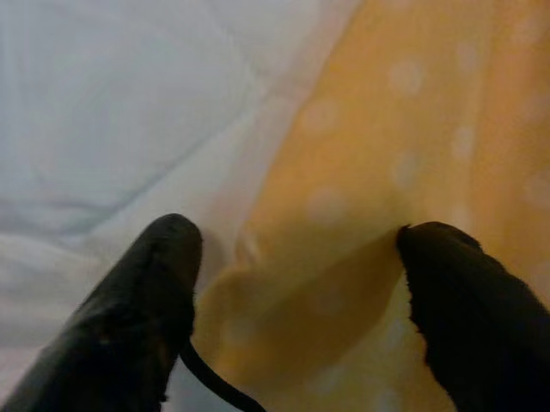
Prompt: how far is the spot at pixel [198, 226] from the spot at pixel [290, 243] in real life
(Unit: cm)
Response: Roughly 3.1 centimeters in a straight line.

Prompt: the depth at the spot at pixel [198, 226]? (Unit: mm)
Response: Roughly 106 millimeters.

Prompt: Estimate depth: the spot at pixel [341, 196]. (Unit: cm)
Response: Roughly 9.2 centimeters.

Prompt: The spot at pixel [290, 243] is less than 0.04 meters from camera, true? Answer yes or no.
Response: no

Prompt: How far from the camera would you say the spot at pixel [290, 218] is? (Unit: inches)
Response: 3.6 inches from the camera.

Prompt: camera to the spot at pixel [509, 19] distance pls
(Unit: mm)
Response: 101 millimeters, roughly.

